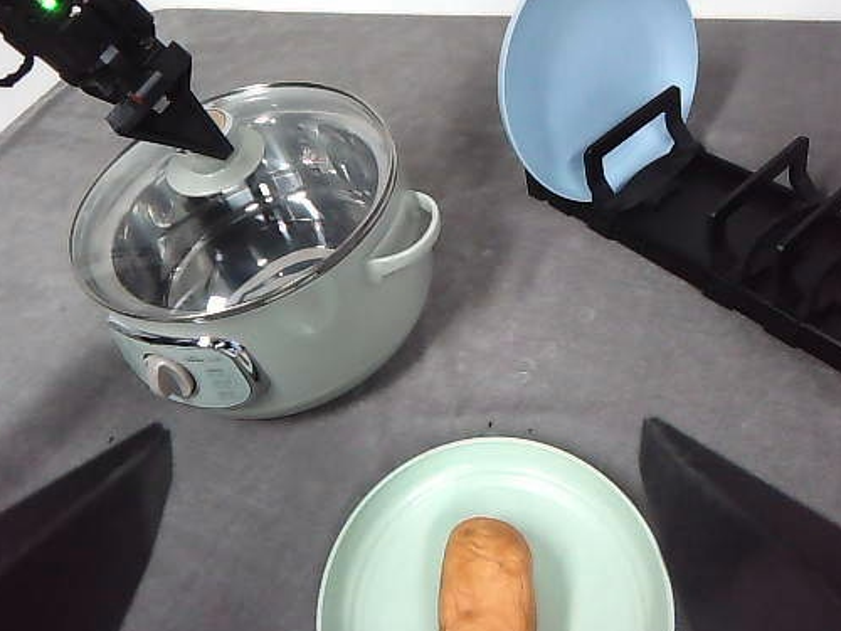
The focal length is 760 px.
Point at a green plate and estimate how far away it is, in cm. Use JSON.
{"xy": [369, 586], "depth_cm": 46.5}
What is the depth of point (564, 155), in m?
0.627
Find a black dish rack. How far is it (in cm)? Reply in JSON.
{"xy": [747, 243], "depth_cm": 56.9}
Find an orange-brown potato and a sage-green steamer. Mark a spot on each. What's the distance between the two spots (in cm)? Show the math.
Orange-brown potato: pixel (488, 594), depth ≈ 40.4 cm
Sage-green steamer: pixel (256, 256), depth ≈ 64.8 cm
Offset across the image ≈ 24.9 cm
Depth offset = 64.8 − 40.4 = 24.4 cm
Distance = √(offset across the image² + depth offset²) = √(24.9² + 24.4²) = 34.9 cm
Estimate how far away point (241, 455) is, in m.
0.564
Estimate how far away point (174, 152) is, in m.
0.611
